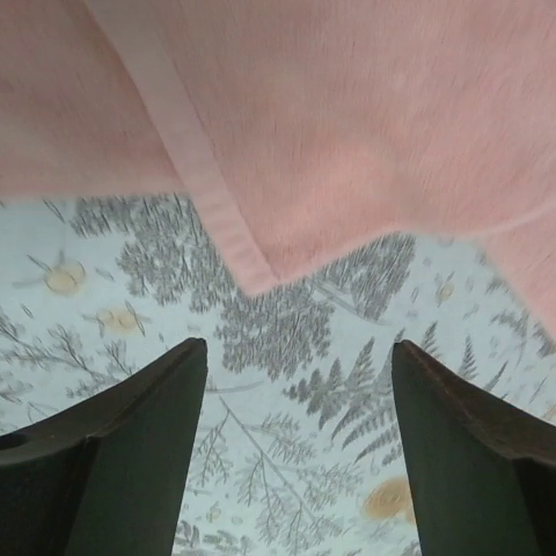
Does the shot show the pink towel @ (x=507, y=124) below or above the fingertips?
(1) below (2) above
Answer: 2
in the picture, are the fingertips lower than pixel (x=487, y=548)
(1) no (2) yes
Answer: 1
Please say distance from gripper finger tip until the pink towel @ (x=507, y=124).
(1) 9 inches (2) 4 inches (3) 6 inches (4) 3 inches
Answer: 3
